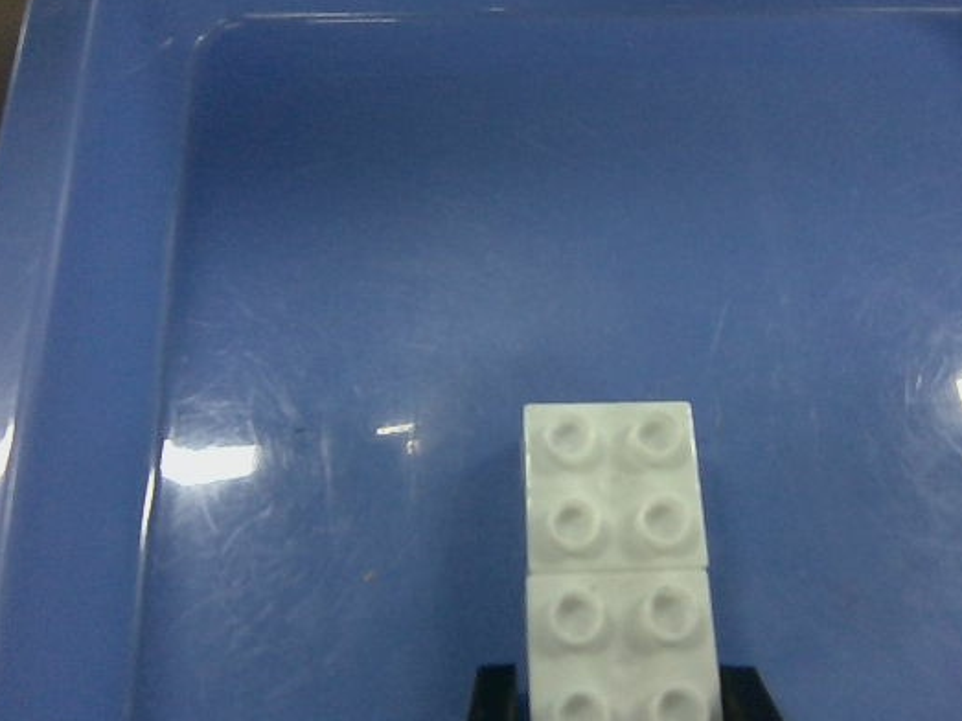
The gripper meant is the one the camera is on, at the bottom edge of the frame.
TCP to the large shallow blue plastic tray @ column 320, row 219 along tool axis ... 4.9 cm
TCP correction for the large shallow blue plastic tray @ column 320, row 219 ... 6.5 cm left, then 9.7 cm up
